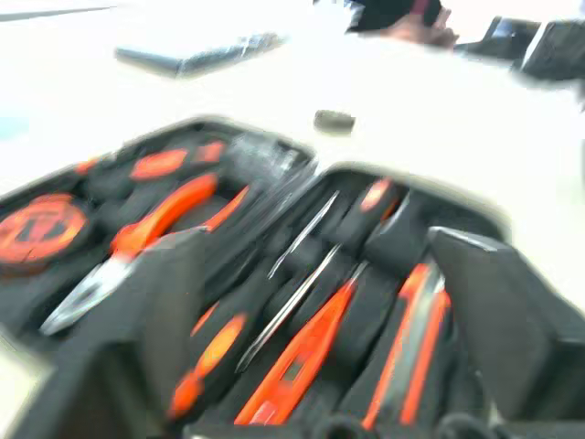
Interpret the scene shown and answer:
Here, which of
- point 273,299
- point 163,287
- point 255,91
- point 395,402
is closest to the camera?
point 163,287

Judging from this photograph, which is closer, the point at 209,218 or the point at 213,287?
the point at 213,287

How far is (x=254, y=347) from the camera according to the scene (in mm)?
162

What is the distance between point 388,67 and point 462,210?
40.7cm

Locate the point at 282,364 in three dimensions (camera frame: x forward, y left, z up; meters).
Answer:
(0.153, 0.004, -0.061)

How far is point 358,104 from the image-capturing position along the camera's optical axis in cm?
43.9

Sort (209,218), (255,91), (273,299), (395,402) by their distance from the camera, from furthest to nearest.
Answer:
(255,91)
(209,218)
(273,299)
(395,402)

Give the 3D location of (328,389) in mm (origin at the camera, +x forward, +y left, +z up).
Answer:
(151, -15, -71)

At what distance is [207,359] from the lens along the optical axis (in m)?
0.151

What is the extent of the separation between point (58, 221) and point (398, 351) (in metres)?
0.194

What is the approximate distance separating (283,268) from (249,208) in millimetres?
50

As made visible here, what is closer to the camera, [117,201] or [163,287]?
[163,287]

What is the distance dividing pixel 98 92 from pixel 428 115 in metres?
0.389

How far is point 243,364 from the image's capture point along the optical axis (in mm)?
155

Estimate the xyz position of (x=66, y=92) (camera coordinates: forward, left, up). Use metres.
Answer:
(0.409, 0.260, 0.148)

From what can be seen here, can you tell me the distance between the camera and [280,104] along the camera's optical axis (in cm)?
42.1

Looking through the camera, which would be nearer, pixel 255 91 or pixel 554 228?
pixel 554 228

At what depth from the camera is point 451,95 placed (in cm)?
49.4

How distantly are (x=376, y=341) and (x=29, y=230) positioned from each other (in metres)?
0.192

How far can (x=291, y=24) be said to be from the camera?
683 millimetres

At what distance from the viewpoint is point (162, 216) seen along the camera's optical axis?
0.690 feet

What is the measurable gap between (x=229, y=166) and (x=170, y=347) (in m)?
0.200

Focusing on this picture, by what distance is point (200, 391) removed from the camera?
0.466 ft
